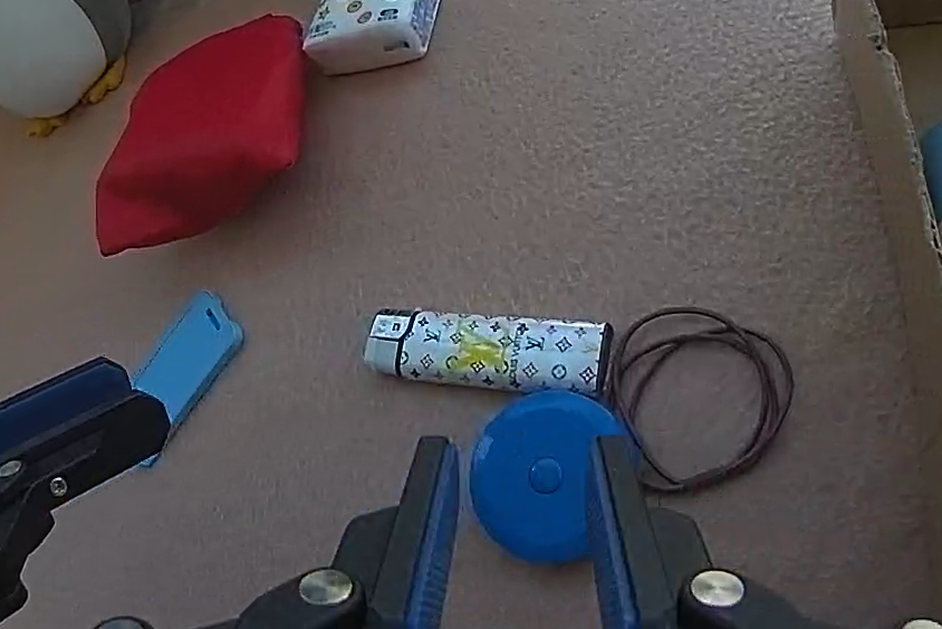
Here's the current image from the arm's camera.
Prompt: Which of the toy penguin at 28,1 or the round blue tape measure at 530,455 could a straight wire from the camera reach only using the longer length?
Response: the toy penguin

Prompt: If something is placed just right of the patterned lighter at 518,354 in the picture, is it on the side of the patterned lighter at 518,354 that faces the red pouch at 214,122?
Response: no

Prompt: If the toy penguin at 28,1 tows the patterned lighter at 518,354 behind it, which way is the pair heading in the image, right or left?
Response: left

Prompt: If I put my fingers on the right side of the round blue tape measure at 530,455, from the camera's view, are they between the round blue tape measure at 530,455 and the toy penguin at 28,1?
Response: no

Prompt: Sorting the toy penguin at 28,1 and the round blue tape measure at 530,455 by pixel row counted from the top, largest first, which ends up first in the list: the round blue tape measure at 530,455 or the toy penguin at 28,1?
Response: the round blue tape measure

